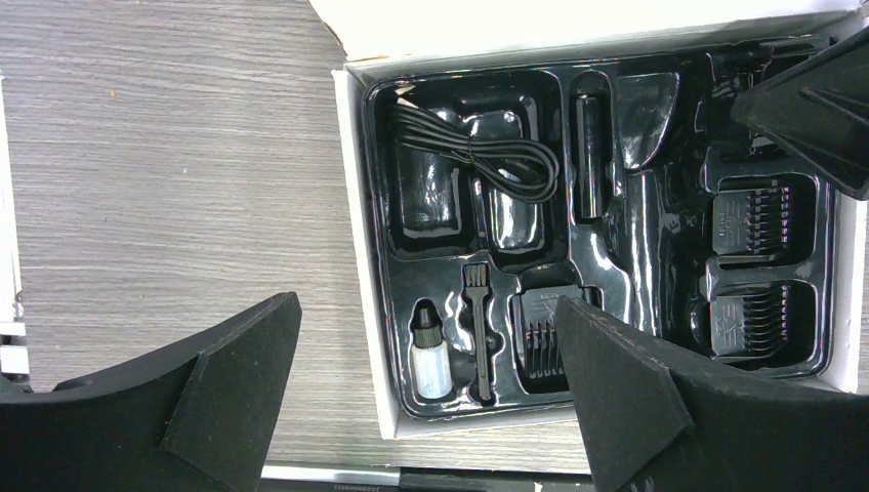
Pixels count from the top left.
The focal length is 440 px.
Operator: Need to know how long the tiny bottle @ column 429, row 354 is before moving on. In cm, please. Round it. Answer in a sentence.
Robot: It comes to about 6cm.
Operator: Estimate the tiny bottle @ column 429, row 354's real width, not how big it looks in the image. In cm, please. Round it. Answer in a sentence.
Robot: It's about 2cm across.
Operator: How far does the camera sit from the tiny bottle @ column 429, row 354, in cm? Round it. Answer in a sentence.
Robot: It's 25cm away.
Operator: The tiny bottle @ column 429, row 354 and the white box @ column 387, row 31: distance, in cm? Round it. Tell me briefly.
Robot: Close to 17cm.
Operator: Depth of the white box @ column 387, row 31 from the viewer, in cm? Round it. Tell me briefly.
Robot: 21cm.
